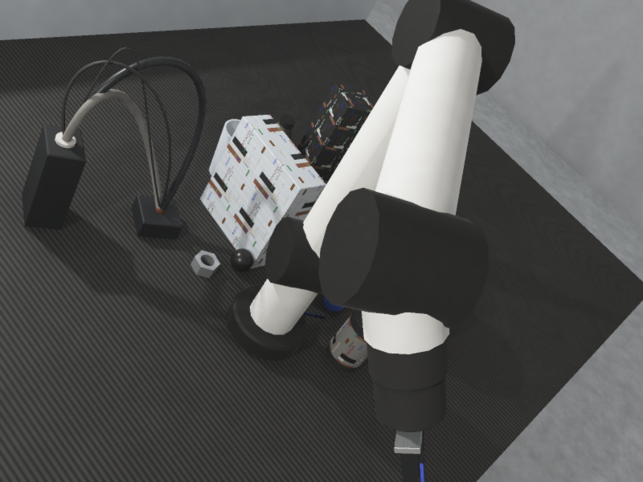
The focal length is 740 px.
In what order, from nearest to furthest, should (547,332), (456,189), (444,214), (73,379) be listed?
(444,214) → (456,189) → (73,379) → (547,332)

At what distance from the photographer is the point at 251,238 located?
4.170 feet

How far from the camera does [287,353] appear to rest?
1166mm

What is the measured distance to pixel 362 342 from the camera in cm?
117.8

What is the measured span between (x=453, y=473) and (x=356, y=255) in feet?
2.362

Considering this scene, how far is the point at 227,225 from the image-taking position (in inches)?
51.52

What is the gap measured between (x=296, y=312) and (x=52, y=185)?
40.2cm

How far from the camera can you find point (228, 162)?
1278mm

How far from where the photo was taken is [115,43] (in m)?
1.562

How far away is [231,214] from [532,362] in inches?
26.71

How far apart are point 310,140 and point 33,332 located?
2.218ft

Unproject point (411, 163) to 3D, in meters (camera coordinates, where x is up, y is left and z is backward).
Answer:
(0.070, -0.081, -0.668)

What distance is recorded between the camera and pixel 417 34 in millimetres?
856

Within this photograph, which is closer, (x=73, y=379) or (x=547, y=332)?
(x=73, y=379)

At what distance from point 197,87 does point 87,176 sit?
0.274 metres

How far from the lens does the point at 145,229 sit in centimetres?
120.6

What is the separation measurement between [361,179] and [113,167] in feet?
1.747

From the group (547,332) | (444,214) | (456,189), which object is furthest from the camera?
(547,332)

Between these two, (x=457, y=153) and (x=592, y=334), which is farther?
(x=592, y=334)

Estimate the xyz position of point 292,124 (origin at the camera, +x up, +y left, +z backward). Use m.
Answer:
(0.225, 0.055, -1.440)

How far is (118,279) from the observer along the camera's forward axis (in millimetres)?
1135

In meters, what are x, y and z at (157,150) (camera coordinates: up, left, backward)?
(0.169, 0.306, -1.389)
